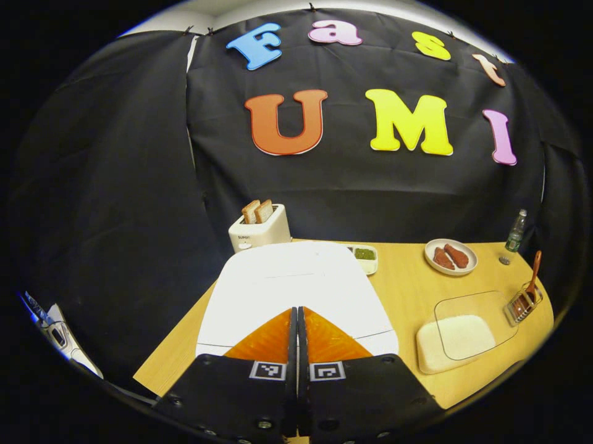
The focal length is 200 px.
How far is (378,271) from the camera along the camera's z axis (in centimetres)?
50.0

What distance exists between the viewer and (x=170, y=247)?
0.650m

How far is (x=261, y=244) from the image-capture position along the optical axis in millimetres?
488

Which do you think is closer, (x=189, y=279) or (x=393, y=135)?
(x=393, y=135)

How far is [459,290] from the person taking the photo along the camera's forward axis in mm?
353

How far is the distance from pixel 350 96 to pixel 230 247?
34.84 inches

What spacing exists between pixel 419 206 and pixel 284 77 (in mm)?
765

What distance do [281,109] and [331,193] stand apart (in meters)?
0.412

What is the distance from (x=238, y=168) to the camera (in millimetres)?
719

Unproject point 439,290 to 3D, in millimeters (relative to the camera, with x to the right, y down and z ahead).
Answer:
(356, 196, 369)

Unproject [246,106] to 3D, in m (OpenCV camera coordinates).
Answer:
(-0.203, -0.512, 0.632)

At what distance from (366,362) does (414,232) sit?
0.754 meters

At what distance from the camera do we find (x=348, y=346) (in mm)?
84

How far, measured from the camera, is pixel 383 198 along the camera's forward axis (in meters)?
0.666

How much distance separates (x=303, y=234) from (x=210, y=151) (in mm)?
545

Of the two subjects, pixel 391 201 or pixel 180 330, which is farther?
pixel 391 201

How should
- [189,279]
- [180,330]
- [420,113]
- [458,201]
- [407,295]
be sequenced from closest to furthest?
[180,330], [407,295], [420,113], [458,201], [189,279]

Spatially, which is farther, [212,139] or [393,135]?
[212,139]

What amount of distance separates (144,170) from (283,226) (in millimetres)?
552

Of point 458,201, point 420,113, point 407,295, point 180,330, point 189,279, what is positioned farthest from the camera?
point 189,279

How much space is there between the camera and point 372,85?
507mm

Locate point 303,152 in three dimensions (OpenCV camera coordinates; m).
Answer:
(0.023, -0.282, 0.665)

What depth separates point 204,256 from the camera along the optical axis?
797 millimetres
